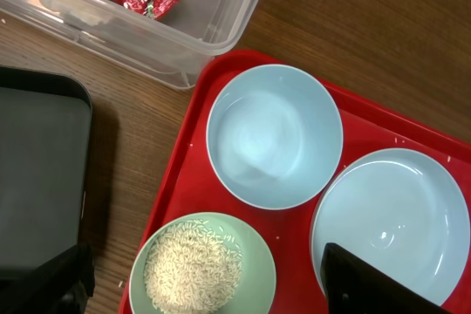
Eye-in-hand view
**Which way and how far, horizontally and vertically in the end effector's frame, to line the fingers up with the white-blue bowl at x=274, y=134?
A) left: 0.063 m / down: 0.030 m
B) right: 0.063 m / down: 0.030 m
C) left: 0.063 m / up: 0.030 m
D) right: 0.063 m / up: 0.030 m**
B)

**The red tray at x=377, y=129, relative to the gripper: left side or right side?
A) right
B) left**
A)

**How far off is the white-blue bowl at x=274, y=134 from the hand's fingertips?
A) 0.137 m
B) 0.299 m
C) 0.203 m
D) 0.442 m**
C)

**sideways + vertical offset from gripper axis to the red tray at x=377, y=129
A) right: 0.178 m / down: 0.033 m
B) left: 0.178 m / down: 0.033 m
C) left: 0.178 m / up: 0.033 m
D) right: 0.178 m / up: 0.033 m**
A)

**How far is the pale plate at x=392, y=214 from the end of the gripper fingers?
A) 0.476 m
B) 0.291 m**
B)

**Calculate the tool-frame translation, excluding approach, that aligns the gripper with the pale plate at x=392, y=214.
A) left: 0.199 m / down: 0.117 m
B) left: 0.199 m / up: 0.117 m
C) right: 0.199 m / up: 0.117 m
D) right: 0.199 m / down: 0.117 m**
D)

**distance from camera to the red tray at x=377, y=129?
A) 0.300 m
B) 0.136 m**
A)

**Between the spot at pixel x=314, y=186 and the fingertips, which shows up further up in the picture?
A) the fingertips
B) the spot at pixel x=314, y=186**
B)

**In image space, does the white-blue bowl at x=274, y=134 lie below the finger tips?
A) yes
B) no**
B)

